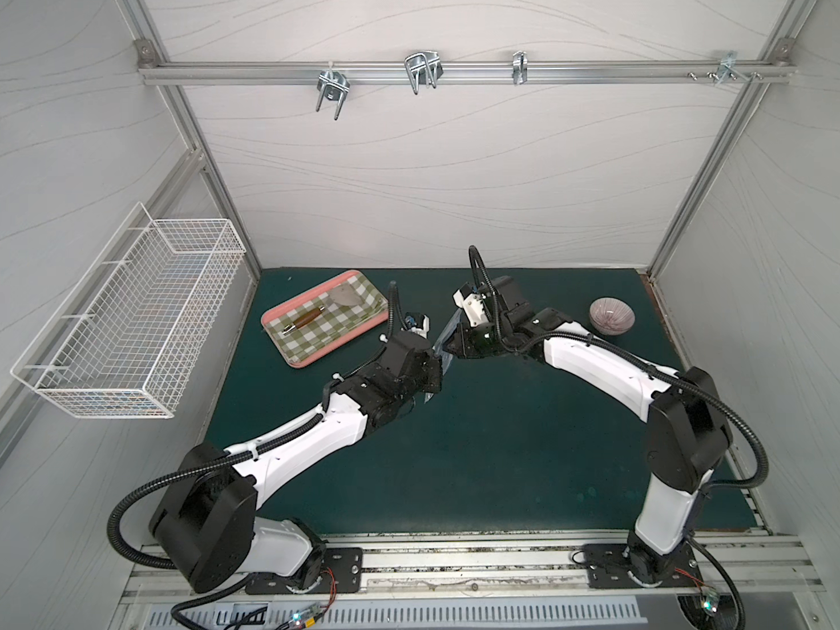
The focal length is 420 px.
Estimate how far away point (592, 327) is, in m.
1.076
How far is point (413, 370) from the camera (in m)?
0.651
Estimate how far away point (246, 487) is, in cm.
42.9
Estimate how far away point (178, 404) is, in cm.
61.6
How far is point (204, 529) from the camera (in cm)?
41.6
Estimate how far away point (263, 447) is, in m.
0.464
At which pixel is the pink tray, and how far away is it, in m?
(304, 328), 1.093 m
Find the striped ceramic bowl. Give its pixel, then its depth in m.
(610, 316), 1.116 m
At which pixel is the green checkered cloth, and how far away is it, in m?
(335, 312), 1.132 m
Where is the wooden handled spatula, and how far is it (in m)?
(343, 293), 1.157 m
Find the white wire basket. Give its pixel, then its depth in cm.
(164, 284), 77.0 cm
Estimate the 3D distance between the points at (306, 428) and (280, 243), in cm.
80.7
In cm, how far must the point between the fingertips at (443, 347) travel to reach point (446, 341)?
2.7
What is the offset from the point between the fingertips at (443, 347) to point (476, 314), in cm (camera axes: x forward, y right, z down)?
-4.9, 6.5, -7.0
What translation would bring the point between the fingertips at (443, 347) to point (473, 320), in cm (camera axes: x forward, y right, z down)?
-7.4, 5.7, -5.8
